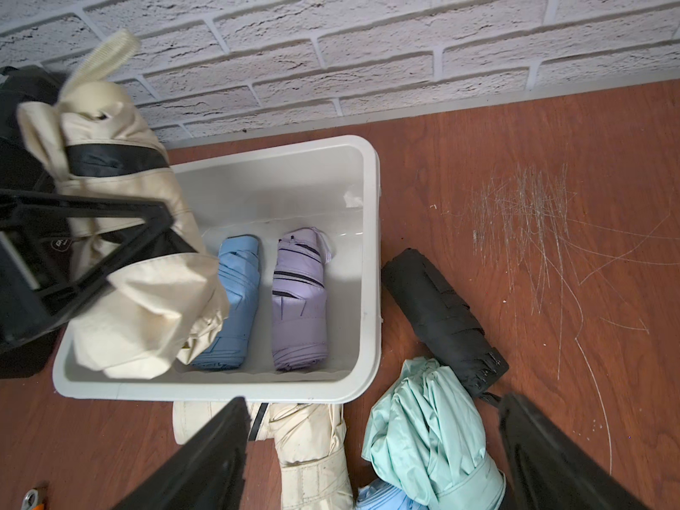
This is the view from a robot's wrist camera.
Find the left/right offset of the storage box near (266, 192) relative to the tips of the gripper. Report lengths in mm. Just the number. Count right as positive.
-132
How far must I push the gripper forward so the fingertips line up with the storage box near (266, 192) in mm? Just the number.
262
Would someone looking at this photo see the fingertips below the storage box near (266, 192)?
yes
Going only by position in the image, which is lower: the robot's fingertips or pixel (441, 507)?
pixel (441, 507)
